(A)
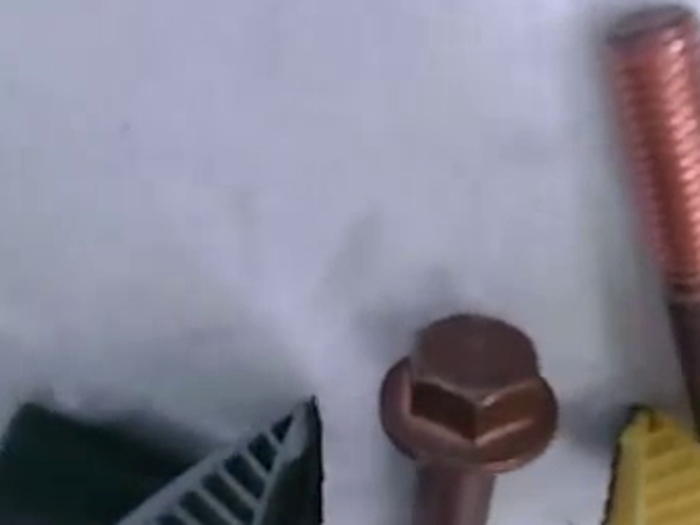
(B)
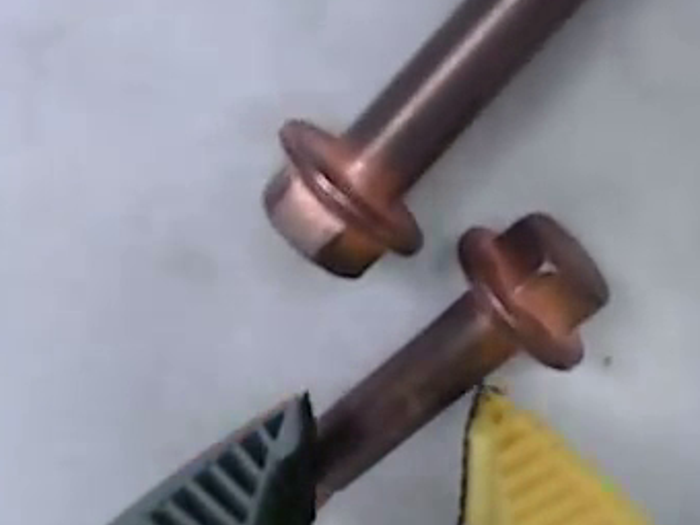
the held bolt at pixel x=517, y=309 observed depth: 11.4 centimeters
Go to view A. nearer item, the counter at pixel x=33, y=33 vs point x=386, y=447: the counter at pixel x=33, y=33
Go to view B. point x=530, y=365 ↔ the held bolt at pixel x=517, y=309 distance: 1.9 centimeters
